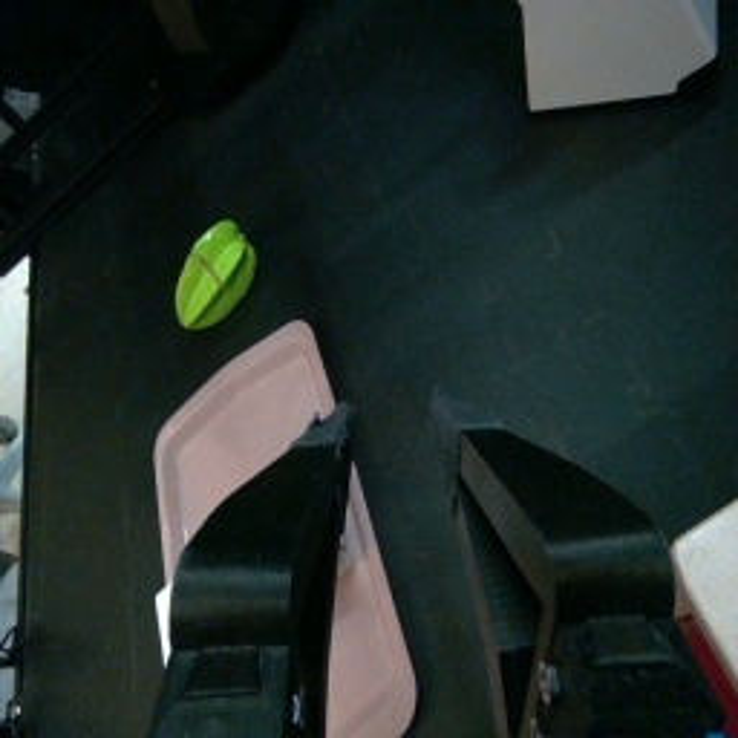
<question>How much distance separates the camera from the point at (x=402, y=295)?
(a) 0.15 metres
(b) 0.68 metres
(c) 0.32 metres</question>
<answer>c</answer>
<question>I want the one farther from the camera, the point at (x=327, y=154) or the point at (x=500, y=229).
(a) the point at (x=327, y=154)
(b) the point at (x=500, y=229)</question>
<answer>a</answer>
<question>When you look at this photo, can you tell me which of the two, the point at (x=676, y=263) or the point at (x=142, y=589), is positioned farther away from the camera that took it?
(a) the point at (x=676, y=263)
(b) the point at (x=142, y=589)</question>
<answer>b</answer>
